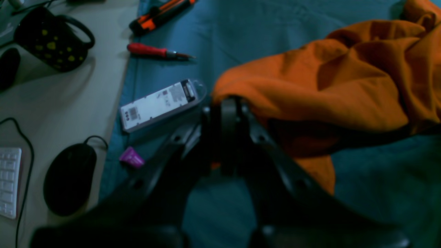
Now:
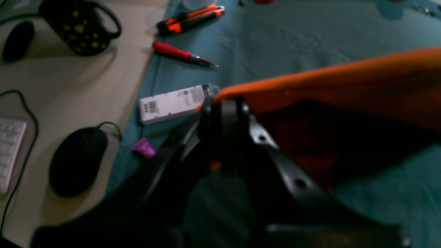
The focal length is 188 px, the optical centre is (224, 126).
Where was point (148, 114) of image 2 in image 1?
[130, 122]
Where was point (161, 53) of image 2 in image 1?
[137, 54]
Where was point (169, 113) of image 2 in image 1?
[151, 118]
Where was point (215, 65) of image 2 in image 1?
[193, 57]
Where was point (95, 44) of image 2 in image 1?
[72, 57]
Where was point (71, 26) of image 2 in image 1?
[43, 45]
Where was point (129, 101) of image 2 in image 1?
[112, 111]
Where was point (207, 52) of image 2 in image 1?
[183, 44]
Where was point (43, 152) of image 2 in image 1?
[40, 174]
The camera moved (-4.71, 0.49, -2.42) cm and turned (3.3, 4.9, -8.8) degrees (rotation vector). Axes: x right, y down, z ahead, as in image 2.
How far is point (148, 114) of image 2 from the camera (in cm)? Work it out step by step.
Same point in image 1: (130, 122)
Lens distortion: small
Corrected for the turn = (130, 122) rotated by (-3.3, -4.9, 8.8) degrees = (110, 117)
Disparity in x = 110 - 148 = -38 px
Pixels from centre = 110 - 224 = -114 px
Depth = (focal length * move right - pixels from centre * move ahead) / disparity = (188 * (-4.71) - (-114) * (-2.42)) / (-38) = (-885.48 - 275.88) / (-38) = -1161.36 / (-38) = 30.6 cm
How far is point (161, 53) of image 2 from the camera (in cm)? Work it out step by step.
Same point in image 1: (137, 54)
Lens distortion: small
Corrected for the turn = (137, 54) rotated by (-3.3, -4.9, 8.8) degrees = (131, 50)
Disparity in x = 131 - 161 = -30 px
Pixels from centre = 131 - 224 = -93 px
Depth = (focal length * move right - pixels from centre * move ahead) / disparity = (188 * (-4.71) - (-93) * (-2.42)) / (-30) = (-885.48 - 225.06) / (-30) = -1110.54 / (-30) = 37.0 cm
